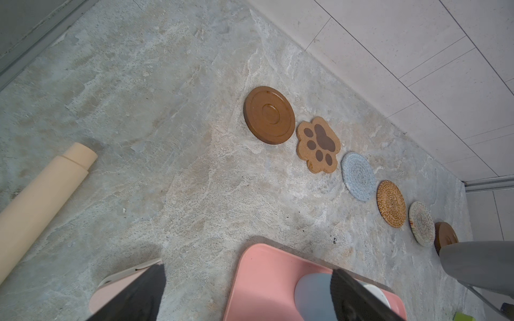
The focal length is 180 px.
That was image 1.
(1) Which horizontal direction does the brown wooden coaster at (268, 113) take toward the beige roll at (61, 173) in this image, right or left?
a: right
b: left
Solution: b
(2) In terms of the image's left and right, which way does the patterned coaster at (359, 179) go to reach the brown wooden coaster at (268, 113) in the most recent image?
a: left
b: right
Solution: a
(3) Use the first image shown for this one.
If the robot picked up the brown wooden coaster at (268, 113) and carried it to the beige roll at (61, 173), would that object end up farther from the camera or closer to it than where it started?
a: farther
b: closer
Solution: b
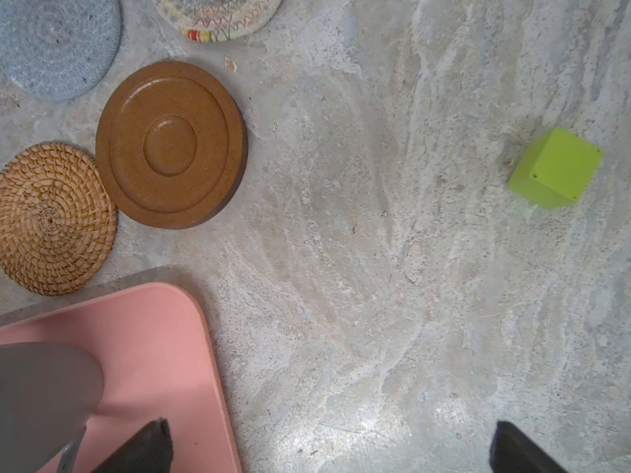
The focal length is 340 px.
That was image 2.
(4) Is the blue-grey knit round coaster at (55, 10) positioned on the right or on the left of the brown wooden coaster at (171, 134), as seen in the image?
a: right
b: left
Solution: b
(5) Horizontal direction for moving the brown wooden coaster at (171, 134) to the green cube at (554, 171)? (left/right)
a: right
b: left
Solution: a
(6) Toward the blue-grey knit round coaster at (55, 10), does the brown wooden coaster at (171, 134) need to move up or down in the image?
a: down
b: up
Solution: b
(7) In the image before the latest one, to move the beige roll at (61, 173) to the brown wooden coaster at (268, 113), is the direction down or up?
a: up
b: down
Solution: a
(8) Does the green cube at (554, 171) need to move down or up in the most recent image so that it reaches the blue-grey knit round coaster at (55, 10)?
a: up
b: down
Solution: a
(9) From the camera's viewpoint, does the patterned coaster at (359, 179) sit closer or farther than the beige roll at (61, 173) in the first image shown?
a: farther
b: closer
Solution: a
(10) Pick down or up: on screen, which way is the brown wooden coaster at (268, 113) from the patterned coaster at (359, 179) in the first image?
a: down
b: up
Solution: b
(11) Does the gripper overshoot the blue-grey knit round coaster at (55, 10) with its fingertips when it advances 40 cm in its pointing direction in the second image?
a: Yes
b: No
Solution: a
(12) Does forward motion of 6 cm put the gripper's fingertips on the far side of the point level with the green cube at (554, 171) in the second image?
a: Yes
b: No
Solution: b
